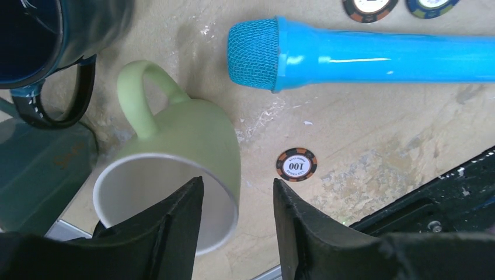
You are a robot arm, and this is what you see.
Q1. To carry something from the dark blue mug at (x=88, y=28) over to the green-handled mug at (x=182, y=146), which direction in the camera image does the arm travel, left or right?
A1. right

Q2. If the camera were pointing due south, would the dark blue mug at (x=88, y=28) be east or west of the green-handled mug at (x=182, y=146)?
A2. east

